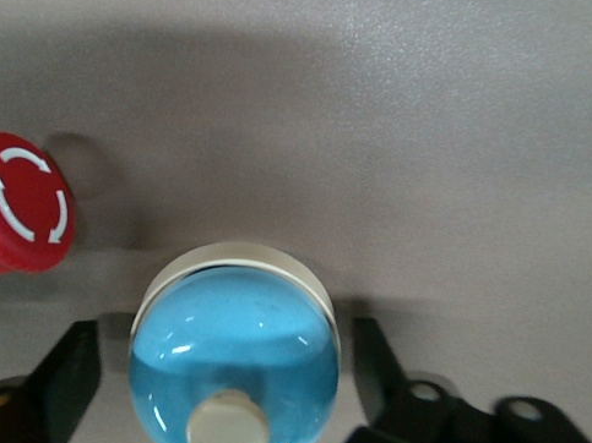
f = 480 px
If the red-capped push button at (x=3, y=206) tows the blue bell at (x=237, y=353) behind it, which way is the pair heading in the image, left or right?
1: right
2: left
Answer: 2
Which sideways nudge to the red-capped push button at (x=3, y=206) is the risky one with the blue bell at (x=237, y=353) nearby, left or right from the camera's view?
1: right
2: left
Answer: 1
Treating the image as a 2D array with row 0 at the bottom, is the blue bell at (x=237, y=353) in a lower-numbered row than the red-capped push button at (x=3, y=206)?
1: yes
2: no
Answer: 1
